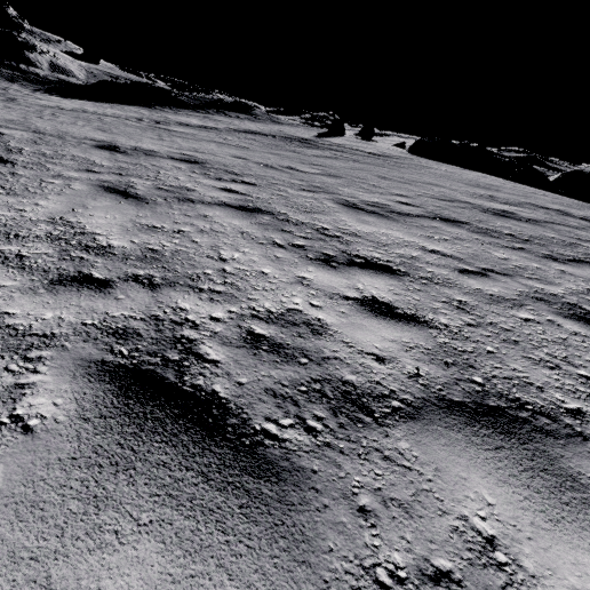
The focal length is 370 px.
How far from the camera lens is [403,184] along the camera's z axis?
11.1m

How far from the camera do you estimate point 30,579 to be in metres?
1.03

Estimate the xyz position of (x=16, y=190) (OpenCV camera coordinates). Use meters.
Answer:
(-3.33, -1.25, 4.06)

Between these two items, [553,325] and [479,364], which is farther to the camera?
[553,325]

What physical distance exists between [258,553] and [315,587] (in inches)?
7.6

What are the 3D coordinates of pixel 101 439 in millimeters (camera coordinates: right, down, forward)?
(-787, 581, 1457)

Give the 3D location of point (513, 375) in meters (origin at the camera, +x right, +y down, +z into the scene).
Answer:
(1.43, 0.52, 2.57)

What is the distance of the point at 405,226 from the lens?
20.2 ft

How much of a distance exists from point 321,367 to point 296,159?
11.9m

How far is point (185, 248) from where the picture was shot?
345 centimetres

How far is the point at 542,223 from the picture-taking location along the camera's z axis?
347 inches

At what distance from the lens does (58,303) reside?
222 centimetres

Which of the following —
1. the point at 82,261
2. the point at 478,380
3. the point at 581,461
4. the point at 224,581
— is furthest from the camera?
the point at 82,261

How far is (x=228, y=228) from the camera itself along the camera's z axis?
4.29 metres

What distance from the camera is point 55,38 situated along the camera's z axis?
61853mm

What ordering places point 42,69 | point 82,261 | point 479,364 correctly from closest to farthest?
point 479,364 → point 82,261 → point 42,69

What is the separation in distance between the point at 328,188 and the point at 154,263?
20.4 feet

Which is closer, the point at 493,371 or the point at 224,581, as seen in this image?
the point at 224,581

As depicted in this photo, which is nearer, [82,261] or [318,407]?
[318,407]

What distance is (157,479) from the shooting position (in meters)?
1.37

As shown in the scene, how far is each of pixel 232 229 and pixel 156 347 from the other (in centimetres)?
249

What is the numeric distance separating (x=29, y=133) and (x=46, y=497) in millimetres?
9853

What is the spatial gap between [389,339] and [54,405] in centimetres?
205
